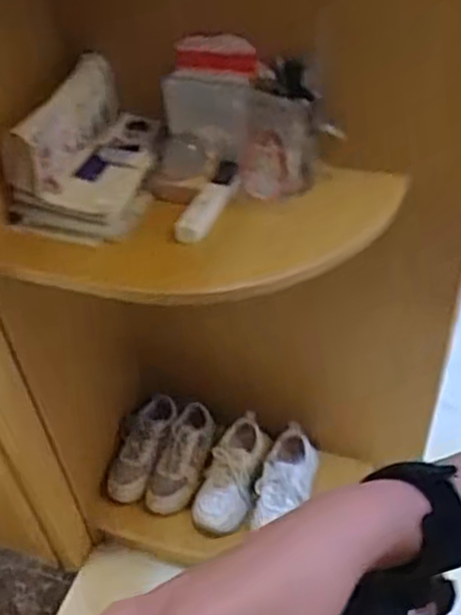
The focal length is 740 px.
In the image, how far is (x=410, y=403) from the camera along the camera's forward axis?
1.46 metres

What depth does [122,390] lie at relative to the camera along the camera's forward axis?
1359 millimetres

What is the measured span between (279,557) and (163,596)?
50mm

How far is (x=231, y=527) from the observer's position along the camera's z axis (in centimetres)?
134.1

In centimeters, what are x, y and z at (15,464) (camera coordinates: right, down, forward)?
(-39.5, 28.6, 130.8)

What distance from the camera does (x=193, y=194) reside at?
96.9cm

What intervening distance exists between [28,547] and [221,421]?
465 mm

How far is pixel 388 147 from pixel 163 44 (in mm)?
405

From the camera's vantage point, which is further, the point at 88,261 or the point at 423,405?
the point at 423,405

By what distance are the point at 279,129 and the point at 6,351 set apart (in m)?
0.57

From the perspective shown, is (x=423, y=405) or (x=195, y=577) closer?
(x=195, y=577)

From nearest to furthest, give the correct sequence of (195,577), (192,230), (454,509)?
1. (195,577)
2. (454,509)
3. (192,230)

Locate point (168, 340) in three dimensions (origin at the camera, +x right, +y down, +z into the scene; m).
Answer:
(-0.111, 0.060, 1.316)

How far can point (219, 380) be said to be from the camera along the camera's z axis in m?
1.41

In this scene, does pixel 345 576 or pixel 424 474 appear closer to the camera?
pixel 345 576

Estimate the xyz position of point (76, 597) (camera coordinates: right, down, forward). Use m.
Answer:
(-0.299, 0.564, 1.368)

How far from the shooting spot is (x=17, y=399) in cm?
124.2

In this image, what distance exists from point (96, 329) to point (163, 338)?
0.420ft

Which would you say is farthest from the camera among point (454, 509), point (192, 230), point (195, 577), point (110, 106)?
point (110, 106)

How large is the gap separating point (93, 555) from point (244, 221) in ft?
2.62

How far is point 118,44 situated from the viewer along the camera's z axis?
116.7 centimetres

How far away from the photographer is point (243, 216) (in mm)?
985

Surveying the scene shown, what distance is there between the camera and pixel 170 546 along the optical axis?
52.53 inches
